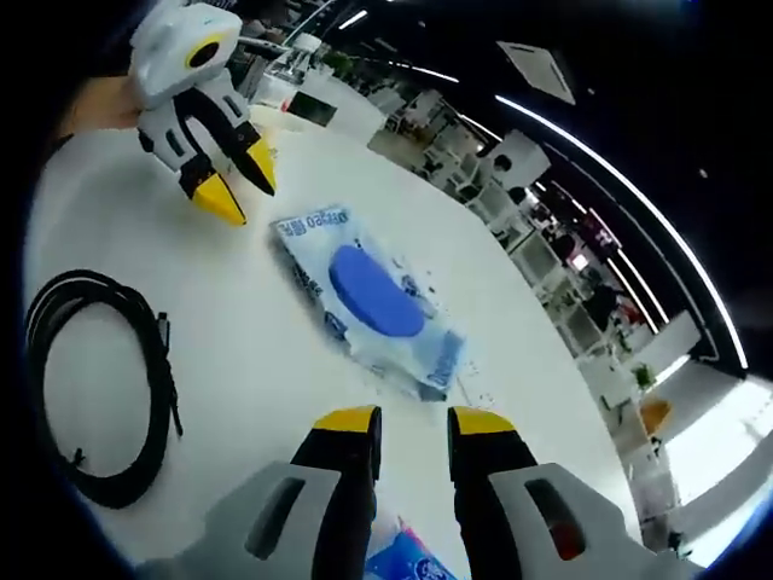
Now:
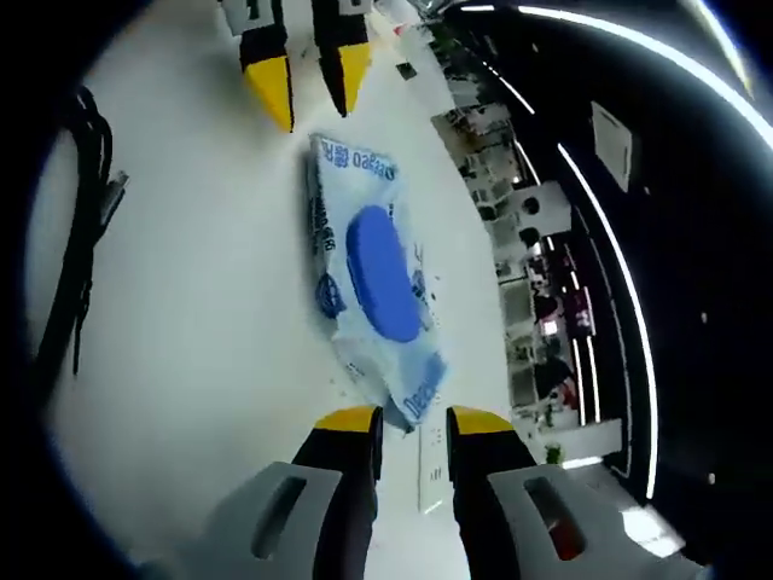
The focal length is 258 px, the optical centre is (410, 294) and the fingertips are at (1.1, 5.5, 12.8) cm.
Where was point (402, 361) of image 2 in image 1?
[415, 349]
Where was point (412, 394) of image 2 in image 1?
[434, 370]
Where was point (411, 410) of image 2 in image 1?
[436, 381]
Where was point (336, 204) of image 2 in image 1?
[311, 261]
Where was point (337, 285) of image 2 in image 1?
[336, 316]
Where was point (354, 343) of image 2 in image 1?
[367, 351]
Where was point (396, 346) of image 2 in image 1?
[406, 339]
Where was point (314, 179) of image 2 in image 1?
[286, 253]
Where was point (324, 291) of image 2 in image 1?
[330, 324]
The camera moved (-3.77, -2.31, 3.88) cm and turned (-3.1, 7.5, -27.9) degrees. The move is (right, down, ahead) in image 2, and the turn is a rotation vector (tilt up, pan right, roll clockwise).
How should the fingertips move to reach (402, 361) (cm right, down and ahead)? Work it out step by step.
Same point in image 1: (415, 349)
Lens distortion: small
Corrected for the turn = (415, 349) rotated by (3.1, -7.5, 27.9) degrees = (359, 324)
Parallax in x = 359 - 402 = -43 px
Pixels from centre = 359 - 410 = -51 px
Depth = (focal length × move right - pixels from centre × move ahead) / parallax = (258 × (-3.77) - (-51) × 3.88) / (-43) = (-972.66 - (-197.88)) / (-43) = -774.78 / (-43) = 18.0 cm
Right of the camera = (x - centre x) × depth / focal length = (402 - 410) × 18.0 / 258 = -0.6 cm
Down from the camera = (y - centre y) × depth / focal length = (361 - 294) × 18.0 / 258 = 4.7 cm
From the fingertips = (right, down, depth) - fingertips = (-0.6, 4.7, 18.0) - (1.1, 5.5, 12.8) = (-1.7, -0.8, 5.2) cm
Would closing now pinch that exact spot? no
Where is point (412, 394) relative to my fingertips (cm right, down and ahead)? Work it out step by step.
Same point in image 1: (434, 370)
Lens distortion: small
Corrected for the turn = (434, 370) rotated by (3.1, -7.5, 27.9) degrees = (367, 350)
Parallax in x = 367 - 412 = -45 px
Pixels from centre = 367 - 410 = -43 px
Depth = (focal length × move right - pixels from centre × move ahead) / parallax = (258 × (-3.77) - (-43) × 3.88) / (-45) = (-972.66 - (-166.84)) / (-45) = -805.82 / (-45) = 17.9 cm
Right of the camera ≈ 0.1 cm
Down from the camera ≈ 7.4 cm
From the fingertips = (right, down, depth) - fingertips = (0.1, 7.4, 17.9) - (1.1, 5.5, 12.8) = (-1.0, 1.9, 5.1) cm
Would closing now pinch that exact spot? no
